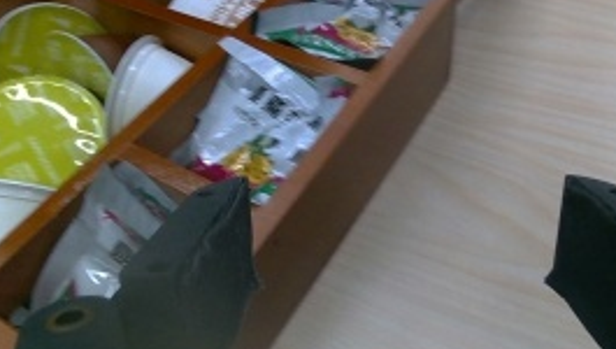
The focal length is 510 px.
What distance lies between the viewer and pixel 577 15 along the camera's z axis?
0.261m

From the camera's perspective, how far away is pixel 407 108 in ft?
0.679

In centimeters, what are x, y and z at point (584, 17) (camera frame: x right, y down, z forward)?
(15.0, -8.5, 25.9)

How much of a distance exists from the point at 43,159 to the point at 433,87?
162 millimetres

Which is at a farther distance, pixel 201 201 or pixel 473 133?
pixel 473 133

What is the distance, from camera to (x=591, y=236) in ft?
0.272

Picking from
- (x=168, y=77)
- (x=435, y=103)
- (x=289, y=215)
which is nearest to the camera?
(x=289, y=215)

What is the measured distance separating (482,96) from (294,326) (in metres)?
0.138

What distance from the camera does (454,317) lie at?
17.3cm

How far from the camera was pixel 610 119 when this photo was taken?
21.5 centimetres

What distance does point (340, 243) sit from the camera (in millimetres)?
198

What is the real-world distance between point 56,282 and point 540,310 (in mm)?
158

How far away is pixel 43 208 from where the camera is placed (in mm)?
164

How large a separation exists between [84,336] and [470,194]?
0.168 meters

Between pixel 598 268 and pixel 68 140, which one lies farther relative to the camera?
pixel 68 140

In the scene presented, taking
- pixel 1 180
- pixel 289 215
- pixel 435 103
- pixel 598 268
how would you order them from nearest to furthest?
pixel 598 268, pixel 289 215, pixel 1 180, pixel 435 103

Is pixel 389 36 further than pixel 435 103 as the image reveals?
No

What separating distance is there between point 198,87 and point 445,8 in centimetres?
10.3

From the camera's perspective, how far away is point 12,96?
0.698 feet

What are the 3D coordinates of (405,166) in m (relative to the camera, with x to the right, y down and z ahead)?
(0.043, -0.003, 0.216)

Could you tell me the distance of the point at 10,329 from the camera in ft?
0.468

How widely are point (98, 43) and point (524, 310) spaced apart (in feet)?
0.656

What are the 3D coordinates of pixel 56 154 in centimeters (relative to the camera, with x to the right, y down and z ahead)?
(-9.5, -0.7, 20.4)
